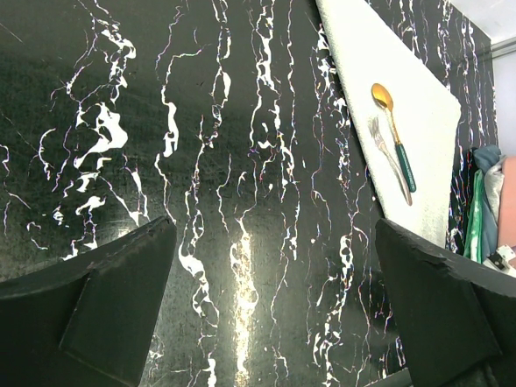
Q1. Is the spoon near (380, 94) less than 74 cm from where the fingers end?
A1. Yes

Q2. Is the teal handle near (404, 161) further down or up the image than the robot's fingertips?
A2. Up

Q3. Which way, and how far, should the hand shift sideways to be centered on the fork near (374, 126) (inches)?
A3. 5.5 in right

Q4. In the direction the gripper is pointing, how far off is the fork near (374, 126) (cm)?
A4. 31.4 cm

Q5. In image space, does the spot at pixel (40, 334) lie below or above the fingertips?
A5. Below

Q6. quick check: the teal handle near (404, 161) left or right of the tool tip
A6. Right

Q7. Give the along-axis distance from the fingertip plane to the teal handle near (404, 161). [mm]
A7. 295 mm

